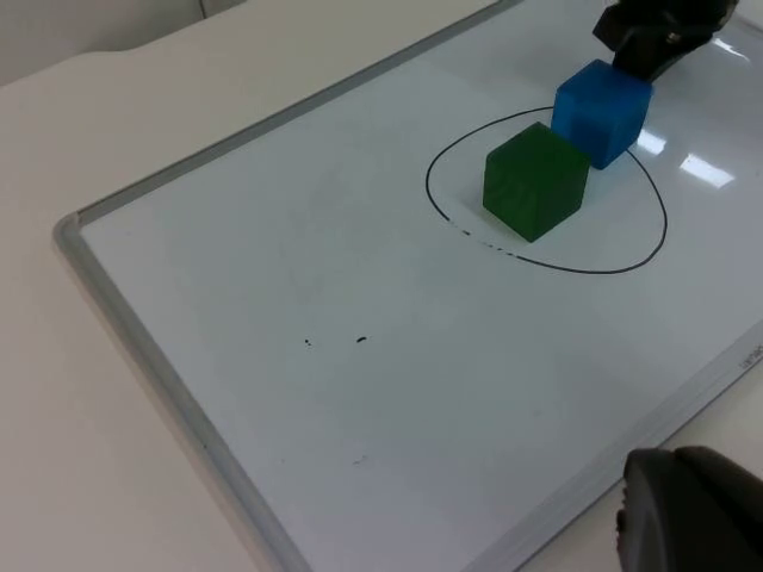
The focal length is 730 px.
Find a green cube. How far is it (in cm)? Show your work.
Position in the image: (535, 182)
Edges: (502, 220), (565, 141)
Apparent size = √((565 - 502)² + (220 - 141)²) = 101 px
Real size ≈ 6.6 cm
Depth = focal length · real size / apparent size = 730 · 6.6 / 101 = 47.7 cm
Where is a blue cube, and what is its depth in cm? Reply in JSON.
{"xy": [602, 109], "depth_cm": 50.5}
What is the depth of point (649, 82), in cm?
53.0
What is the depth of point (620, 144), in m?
0.537
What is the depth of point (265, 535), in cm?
39.2
